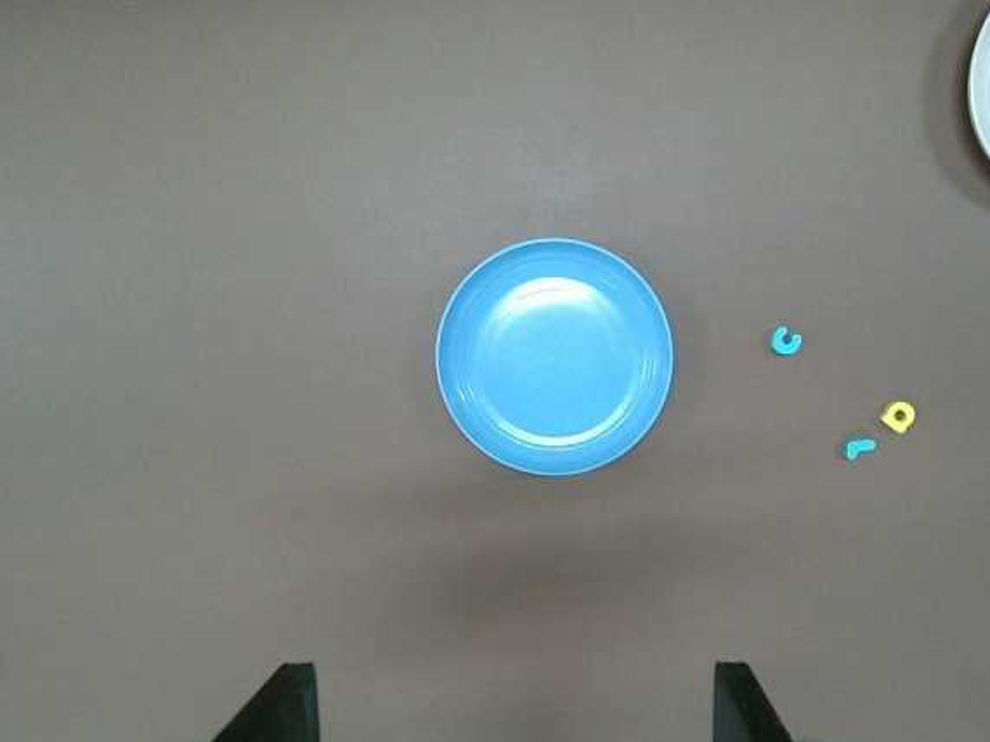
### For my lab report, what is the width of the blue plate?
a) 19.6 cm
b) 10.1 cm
a) 19.6 cm

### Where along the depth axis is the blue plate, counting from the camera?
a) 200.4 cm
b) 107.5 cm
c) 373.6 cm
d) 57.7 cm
d) 57.7 cm

